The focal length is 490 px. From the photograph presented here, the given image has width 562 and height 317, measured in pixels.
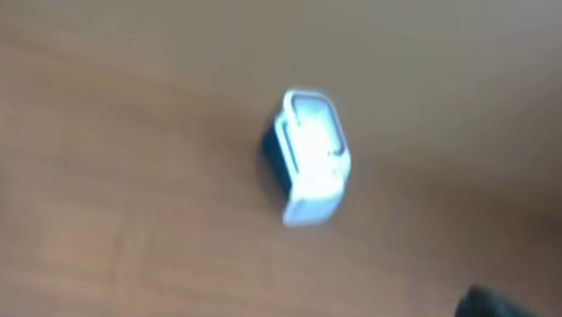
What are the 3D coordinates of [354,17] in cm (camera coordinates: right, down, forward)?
(9.7, -19.2, 67.2)

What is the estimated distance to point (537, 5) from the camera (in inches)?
27.93

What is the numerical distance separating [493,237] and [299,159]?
1.388 feet

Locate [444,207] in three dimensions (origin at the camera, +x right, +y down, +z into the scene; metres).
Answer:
(0.261, 0.078, 0.837)

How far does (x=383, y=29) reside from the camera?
69.3cm

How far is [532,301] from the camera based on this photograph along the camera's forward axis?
2.510 feet

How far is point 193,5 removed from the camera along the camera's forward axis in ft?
2.031

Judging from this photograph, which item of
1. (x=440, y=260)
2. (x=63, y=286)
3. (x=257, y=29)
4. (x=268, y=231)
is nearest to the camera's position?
(x=63, y=286)

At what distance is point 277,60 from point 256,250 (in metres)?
0.287

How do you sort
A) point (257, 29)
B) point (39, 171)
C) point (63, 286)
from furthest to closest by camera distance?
point (257, 29) → point (39, 171) → point (63, 286)

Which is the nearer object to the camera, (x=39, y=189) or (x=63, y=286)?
(x=63, y=286)

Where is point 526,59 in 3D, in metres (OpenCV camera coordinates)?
(0.360, -0.148, 0.772)

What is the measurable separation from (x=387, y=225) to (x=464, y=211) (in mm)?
205

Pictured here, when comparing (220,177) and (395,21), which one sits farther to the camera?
(395,21)

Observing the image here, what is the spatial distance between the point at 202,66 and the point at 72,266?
1.184ft

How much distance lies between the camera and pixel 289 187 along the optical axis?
0.598 m

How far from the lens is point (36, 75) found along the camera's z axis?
569 mm

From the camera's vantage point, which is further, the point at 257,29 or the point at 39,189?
the point at 257,29

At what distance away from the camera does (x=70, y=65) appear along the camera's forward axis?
61.7cm

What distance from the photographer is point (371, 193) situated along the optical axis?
0.757 meters

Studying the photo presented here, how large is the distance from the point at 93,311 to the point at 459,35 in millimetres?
605

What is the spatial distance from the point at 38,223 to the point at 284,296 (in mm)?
263

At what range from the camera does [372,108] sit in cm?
79.3
